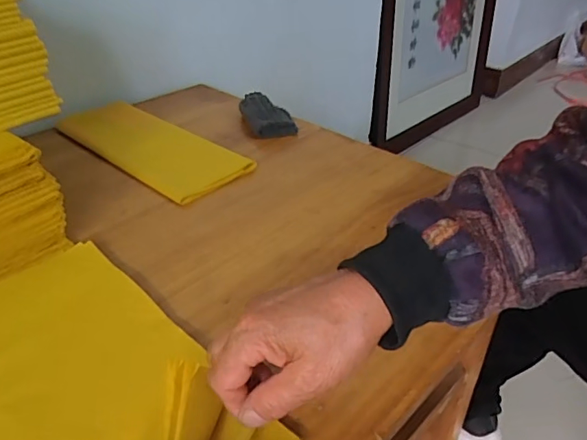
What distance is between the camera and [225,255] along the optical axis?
47.6cm

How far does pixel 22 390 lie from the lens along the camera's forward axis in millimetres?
335

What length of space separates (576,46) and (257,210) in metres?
2.436

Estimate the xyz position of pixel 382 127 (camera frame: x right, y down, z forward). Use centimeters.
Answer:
(27.4, -28.8, 149.6)

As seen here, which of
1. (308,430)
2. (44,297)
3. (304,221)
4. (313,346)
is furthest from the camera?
(304,221)

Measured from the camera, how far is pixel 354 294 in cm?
27.3

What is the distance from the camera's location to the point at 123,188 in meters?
0.579

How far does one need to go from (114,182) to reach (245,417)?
15.80 inches

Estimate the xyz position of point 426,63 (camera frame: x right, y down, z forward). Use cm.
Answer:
(44.0, -51.8, 160.0)

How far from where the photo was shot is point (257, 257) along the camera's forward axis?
1.550ft

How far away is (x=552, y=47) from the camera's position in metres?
2.338

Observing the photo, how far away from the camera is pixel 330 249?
48.3cm

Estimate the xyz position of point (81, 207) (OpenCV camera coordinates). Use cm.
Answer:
(-24.4, -1.5, 54.9)

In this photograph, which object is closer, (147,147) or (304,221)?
(304,221)

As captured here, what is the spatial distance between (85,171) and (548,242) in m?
0.531

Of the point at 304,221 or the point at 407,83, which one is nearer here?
the point at 304,221

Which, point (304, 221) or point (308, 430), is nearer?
point (308, 430)

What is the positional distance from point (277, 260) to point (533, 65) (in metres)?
2.224

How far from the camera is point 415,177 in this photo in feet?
1.963

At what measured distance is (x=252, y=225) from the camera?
517 millimetres

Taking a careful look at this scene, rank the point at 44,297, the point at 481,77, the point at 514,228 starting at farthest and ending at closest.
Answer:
the point at 481,77, the point at 44,297, the point at 514,228

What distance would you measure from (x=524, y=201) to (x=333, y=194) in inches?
11.36

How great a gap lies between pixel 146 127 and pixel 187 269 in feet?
1.016
